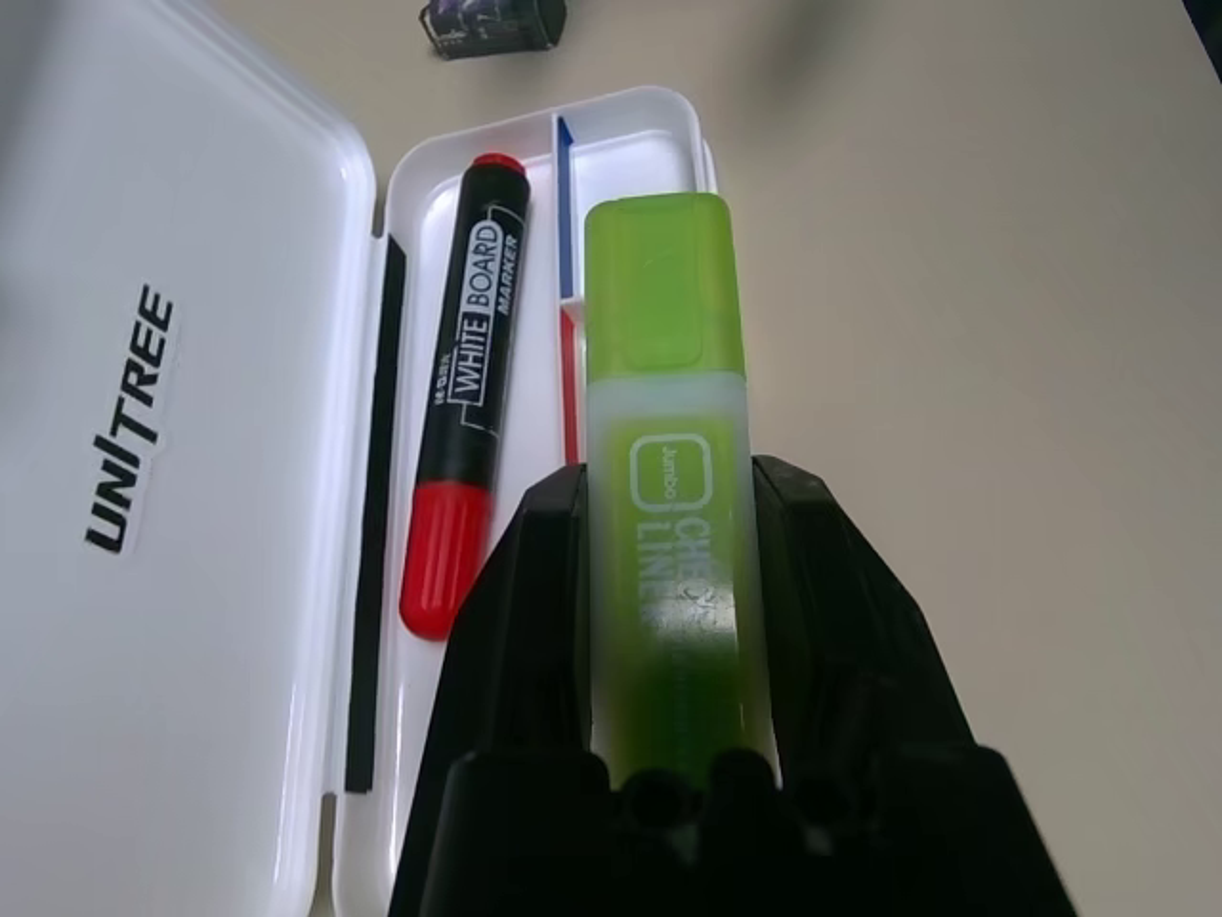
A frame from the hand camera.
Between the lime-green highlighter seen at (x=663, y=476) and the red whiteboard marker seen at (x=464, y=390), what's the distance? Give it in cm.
Roughly 7.9 cm

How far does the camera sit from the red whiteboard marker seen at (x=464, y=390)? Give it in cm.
Roughly 17.2 cm

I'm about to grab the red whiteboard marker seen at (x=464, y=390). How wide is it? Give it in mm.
Roughly 17 mm

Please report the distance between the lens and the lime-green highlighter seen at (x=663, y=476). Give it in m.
Roughly 0.106 m

